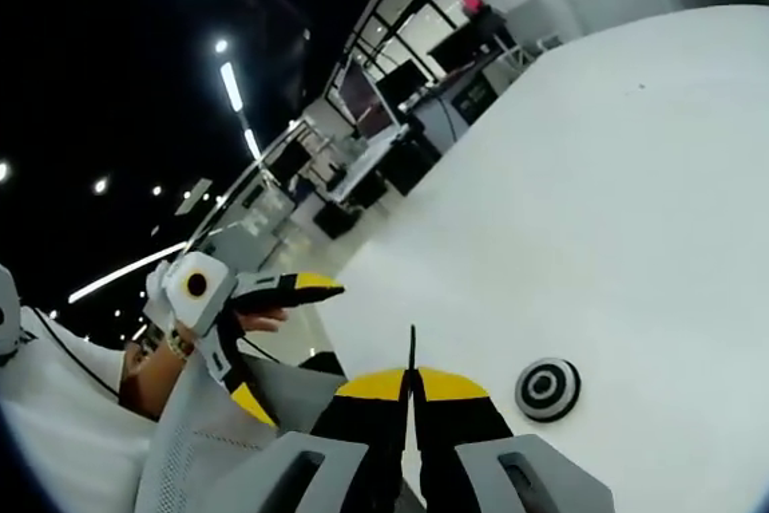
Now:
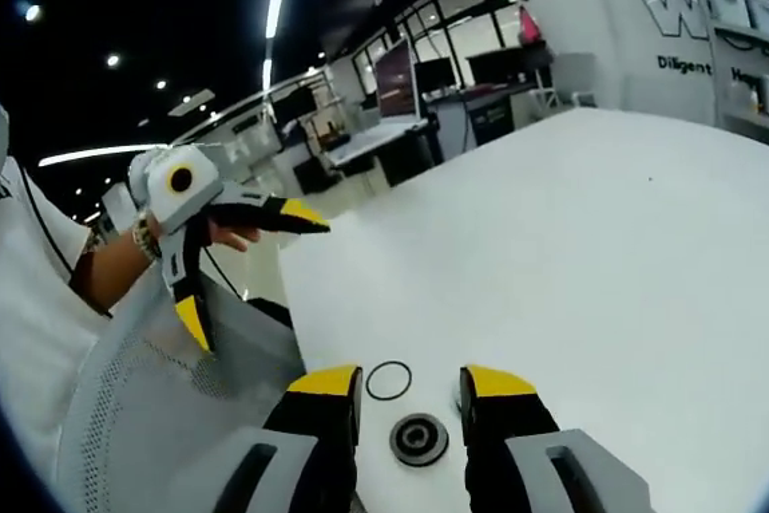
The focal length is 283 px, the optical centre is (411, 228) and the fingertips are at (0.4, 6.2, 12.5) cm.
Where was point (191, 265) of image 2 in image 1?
[233, 357]
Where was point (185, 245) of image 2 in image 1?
[221, 341]
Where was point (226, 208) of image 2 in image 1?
[246, 298]
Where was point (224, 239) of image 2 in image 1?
[254, 325]
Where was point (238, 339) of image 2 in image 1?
[300, 405]
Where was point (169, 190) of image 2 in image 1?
[189, 297]
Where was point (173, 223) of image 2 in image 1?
[202, 325]
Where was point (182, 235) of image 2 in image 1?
[215, 333]
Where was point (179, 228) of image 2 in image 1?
[211, 328]
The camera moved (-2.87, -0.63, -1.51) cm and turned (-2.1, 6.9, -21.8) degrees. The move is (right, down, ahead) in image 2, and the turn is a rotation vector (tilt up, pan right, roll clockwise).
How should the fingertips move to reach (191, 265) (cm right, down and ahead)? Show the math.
Same point in image 1: (233, 357)
Lens distortion: too large to triangulate
Depth ≈ 18.8 cm
Right of the camera ≈ -18.8 cm
Down from the camera ≈ 3.2 cm
Offset = (right, down, depth) - fingertips = (-18.8, 3.2, 18.8) - (0.4, 6.2, 12.5) = (-19.2, -3.0, 6.3) cm
Between the fingers? no
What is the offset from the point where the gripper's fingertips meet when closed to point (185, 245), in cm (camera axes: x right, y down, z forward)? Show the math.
Same point in image 1: (221, 341)
Lens distortion: too large to triangulate
Depth ≈ 18.9 cm
Right of the camera ≈ -19.7 cm
Down from the camera ≈ 1.5 cm
Offset = (right, down, depth) - fingertips = (-19.7, 1.5, 18.9) - (0.4, 6.2, 12.5) = (-20.1, -4.7, 6.4) cm
Between the fingers? no
